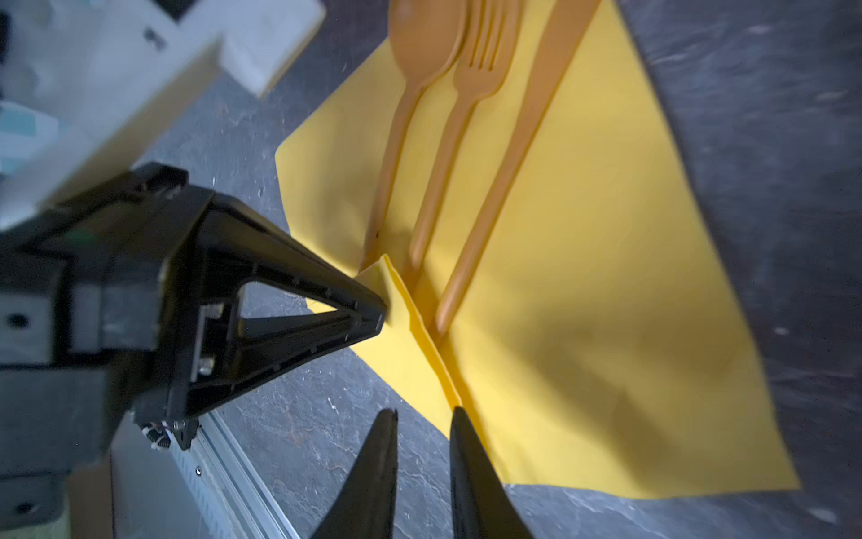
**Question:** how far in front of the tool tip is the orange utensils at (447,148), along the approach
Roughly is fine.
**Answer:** 3 inches ahead.

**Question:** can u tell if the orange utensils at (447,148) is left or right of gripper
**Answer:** The answer is right.

